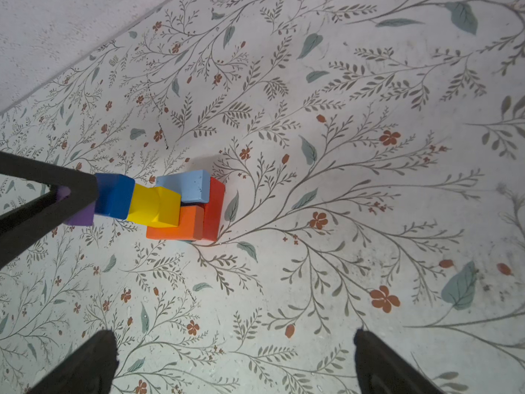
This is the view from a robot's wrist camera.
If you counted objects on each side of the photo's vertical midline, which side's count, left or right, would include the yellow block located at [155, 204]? left
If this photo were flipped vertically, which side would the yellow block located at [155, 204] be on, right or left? left
